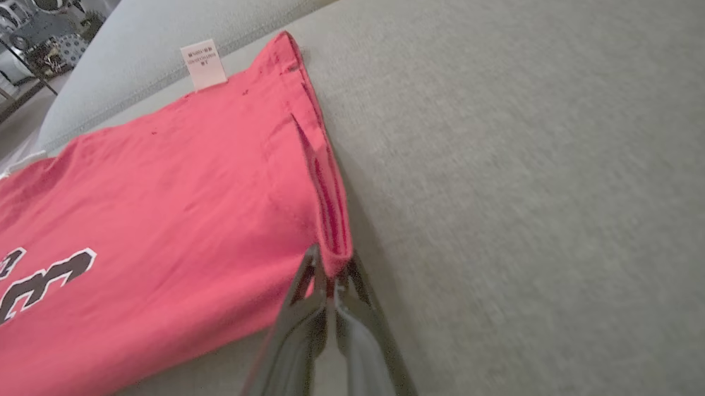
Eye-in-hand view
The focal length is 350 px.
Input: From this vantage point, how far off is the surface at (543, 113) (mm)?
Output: Its depth is about 160 mm.
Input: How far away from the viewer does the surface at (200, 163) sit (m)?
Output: Maybe 0.211 m.
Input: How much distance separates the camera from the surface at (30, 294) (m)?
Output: Around 0.171 m.
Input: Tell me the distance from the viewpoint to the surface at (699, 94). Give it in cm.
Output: The camera is 14.4 cm from the surface at (699, 94).
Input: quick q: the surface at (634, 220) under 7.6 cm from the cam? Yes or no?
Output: no
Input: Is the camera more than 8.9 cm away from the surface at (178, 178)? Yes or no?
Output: yes
